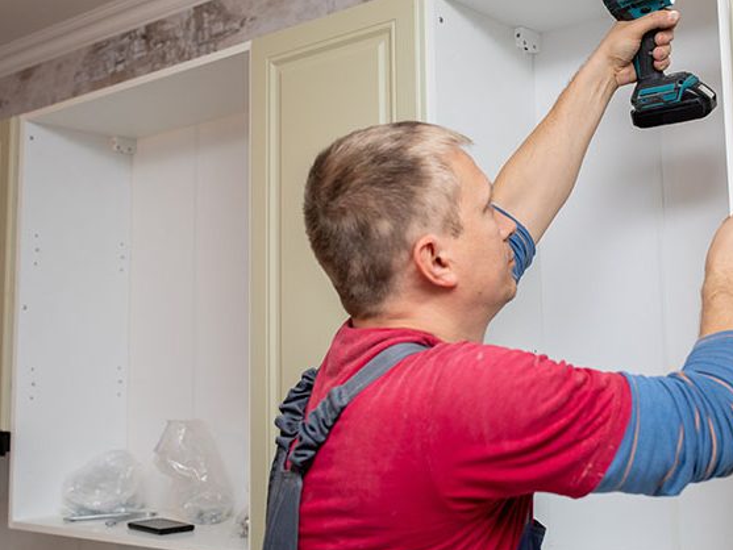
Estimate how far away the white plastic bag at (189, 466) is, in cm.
262.7
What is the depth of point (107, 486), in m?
2.764
